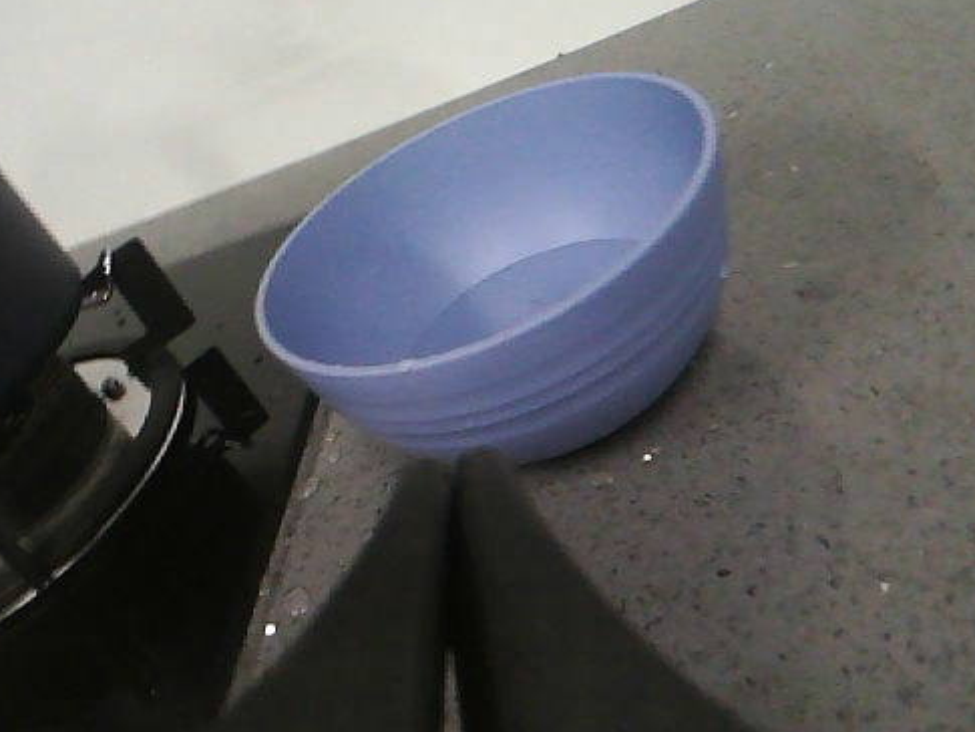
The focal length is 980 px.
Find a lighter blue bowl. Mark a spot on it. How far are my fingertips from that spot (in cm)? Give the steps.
Where the fingertips would meet: at (463, 527), depth ≈ 11.7 cm
Lighter blue bowl: at (505, 286), depth ≈ 36.3 cm
Forward = object depth - fingertip depth = 36.3 - 11.7 = 24.6 cm
Right of the fingertips ≈ 1.7 cm
Down from the fingertips ≈ -2.2 cm
Distance = sqrt(forward^2 + right^2 + down^2) = sqrt(24.6^2 + 1.7^2 + (-2.2)^2) = 24.8 cm
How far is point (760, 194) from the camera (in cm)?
36.3
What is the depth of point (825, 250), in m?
0.321
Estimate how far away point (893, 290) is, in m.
0.292
